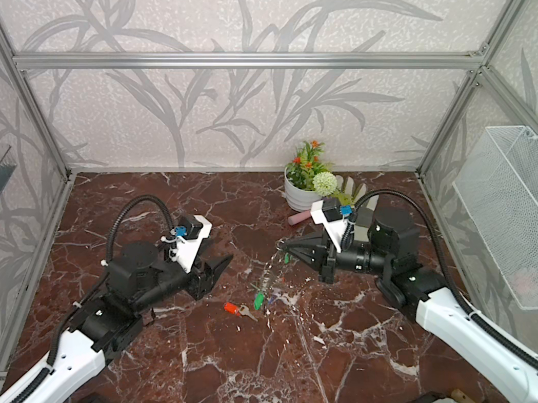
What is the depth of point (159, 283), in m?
0.608
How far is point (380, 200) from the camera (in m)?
1.153
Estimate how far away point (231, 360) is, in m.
0.857
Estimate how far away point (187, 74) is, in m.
1.026
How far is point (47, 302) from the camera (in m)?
0.946
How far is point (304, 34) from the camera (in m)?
0.945
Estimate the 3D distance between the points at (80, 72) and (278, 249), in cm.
72.0
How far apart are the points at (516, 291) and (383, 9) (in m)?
0.684
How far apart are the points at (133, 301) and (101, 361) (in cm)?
8.8
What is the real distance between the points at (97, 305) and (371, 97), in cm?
92.5
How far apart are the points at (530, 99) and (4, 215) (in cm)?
129.3
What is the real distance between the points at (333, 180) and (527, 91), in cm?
47.2
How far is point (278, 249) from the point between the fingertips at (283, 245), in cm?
1.5
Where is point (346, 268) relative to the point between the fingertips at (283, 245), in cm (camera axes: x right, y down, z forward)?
10.5, 3.5, -5.1
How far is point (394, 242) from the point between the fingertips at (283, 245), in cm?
20.3
